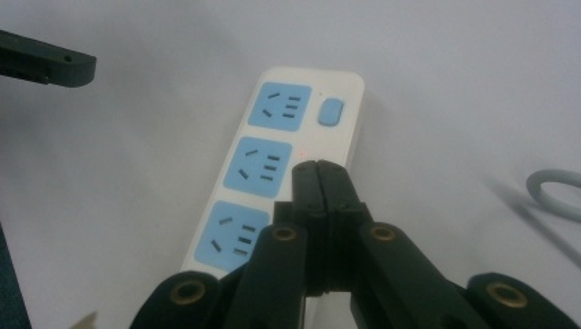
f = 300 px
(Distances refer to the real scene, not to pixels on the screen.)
**distance from the point at <558, 114> to the point at <17, 187>?**
That's roughly 38.5cm.

**distance from the point at <322, 104> to the point at <474, 287>?**
That's roughly 13.8cm.

**distance from the point at <63, 237> to the point at <559, 241>?**
That's roughly 31.0cm.

**Assess if the point at <558, 114> is at a larger distance from the camera than the point at <474, 287>. True or false?**
true

**Work out how far the point at <559, 241> is from the camera's viewpoint.**
Roughly 17.8cm from the viewpoint.

**What distance is the point at <17, 187> from the camera at?**
20.8cm or so.

**What is the distance between the camera and the point at <322, 104>?**
17.9cm.

